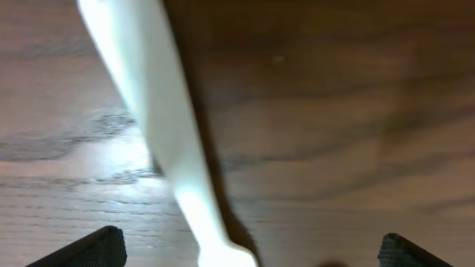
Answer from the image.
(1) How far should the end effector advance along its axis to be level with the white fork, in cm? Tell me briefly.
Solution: Roughly 2.0 cm ahead of the tips.
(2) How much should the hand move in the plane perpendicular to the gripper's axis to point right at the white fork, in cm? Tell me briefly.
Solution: Move 3.7 cm left and 7.2 cm up.
